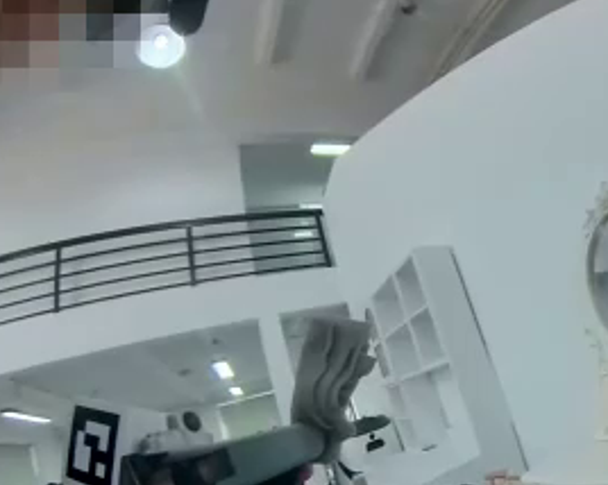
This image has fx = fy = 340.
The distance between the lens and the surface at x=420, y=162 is 213 cm.
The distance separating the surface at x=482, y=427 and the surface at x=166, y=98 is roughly 540 cm.
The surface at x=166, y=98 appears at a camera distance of 501 cm.
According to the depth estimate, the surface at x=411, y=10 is 432 cm from the camera.
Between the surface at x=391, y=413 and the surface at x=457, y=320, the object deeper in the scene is the surface at x=391, y=413.
